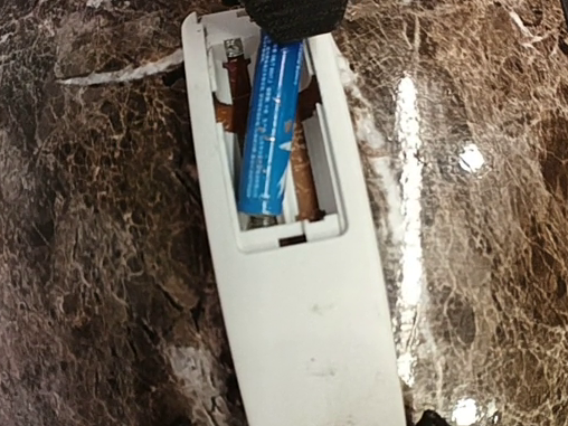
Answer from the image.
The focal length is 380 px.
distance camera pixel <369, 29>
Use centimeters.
10.7 centimeters

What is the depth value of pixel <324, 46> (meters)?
0.085 meters

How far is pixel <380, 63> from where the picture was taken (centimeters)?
10.6 centimeters

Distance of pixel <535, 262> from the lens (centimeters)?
10.0 centimeters

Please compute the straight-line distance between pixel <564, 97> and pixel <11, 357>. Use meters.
0.205 meters

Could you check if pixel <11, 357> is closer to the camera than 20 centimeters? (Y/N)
Y

